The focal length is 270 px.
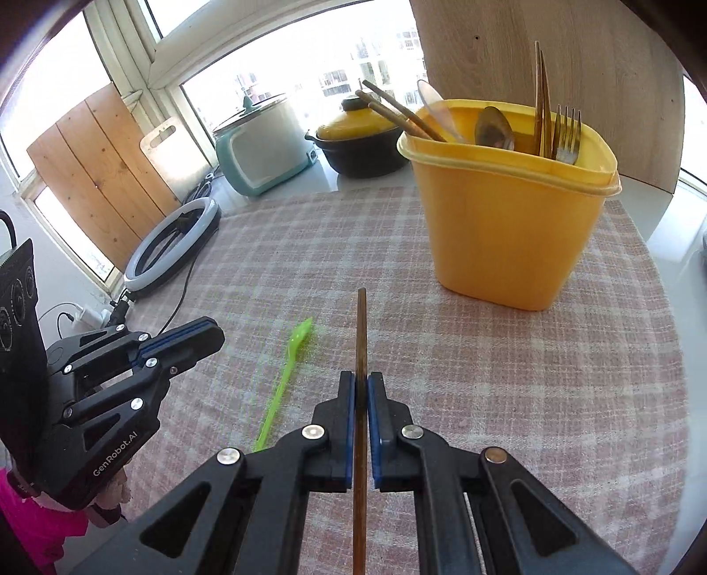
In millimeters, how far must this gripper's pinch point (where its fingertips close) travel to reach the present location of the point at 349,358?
98

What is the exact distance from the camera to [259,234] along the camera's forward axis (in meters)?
0.371

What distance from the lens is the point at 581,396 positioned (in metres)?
0.149

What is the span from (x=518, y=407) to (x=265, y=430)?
204 millimetres

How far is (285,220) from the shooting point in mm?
371

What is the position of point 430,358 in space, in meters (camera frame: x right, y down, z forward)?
(0.059, 0.040, 0.207)

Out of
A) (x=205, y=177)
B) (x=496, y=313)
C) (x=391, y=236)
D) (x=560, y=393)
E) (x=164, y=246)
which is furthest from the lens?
(x=205, y=177)

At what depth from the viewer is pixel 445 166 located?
12.3 cm

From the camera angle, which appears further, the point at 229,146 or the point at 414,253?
the point at 229,146

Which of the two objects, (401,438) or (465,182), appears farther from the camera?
(465,182)

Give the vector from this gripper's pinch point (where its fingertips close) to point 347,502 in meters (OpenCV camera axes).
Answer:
(-0.007, 0.104, 0.030)

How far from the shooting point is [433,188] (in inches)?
5.86

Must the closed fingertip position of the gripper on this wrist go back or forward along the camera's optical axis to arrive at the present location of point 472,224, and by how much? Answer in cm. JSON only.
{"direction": "forward", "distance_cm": 2.5}

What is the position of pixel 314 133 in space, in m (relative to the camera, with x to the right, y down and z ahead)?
(-0.068, -0.284, 0.374)

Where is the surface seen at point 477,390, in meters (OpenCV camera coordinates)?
(0.091, 0.062, 0.182)

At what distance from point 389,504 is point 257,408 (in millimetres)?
139

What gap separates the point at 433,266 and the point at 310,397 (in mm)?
167

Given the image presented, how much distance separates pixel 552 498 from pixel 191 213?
0.625 metres

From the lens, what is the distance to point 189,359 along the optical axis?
0.128 meters

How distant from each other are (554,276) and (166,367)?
0.822 feet

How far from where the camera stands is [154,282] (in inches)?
14.48

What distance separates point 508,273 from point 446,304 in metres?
0.067

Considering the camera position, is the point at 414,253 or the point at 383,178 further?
the point at 383,178

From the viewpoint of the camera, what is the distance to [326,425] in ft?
0.286

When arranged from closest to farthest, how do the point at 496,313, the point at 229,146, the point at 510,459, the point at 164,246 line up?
1. the point at 510,459
2. the point at 496,313
3. the point at 229,146
4. the point at 164,246

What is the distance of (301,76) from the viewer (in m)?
0.873

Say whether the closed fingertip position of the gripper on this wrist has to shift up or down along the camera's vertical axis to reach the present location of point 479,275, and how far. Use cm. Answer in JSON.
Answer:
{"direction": "up", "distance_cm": 6.1}
